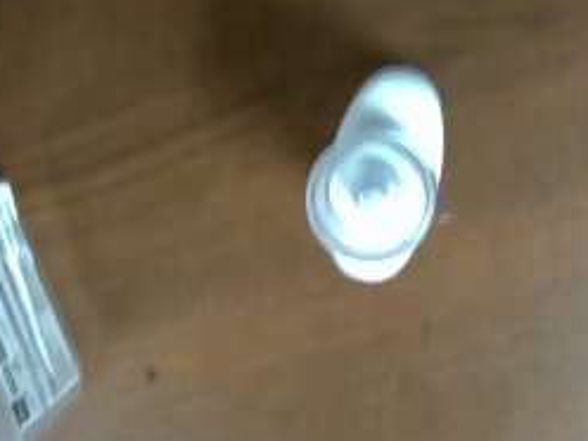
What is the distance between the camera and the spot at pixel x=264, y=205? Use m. It's about 0.328 meters away.
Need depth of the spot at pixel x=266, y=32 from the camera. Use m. Around 0.316 meters.
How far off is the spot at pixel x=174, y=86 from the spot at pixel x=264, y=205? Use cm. It comes to 6.1 centimeters.
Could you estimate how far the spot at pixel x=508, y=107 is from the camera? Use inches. Depth: 11.9 inches.
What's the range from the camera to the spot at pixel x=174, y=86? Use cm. It's roughly 32.6 centimeters from the lens.
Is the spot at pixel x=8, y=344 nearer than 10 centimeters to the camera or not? No
